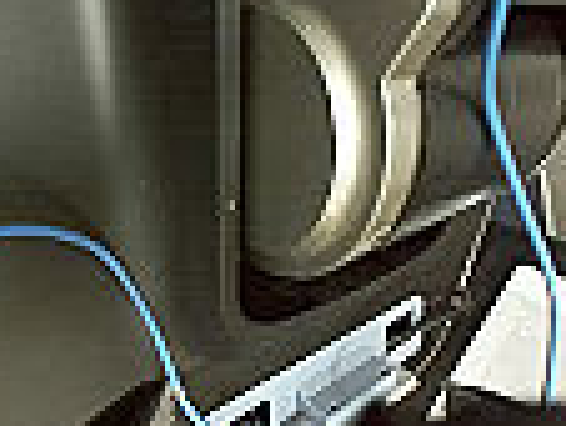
**does the point at (x=373, y=17) sit further than 0.2 meters away from the lens
Write 1 for yes and 0 for no.**
0

**The point at (x=328, y=363) is how far from the camera (metres)? Reply in plain English.**
The point at (x=328, y=363) sits about 0.307 meters away.

**Between the point at (x=247, y=132) and the point at (x=543, y=147), which is nearer the lens? Reply in plain English.**
Pretty sure it's the point at (x=247, y=132).

**quick q: the point at (x=67, y=147) under 0.3 meters from the cam? Write 1 for yes and 0 for no.**
1

**Straight-line distance, the point at (x=87, y=142) to the point at (x=247, y=132) (metres)? Reply in plain English.**
~0.064 meters

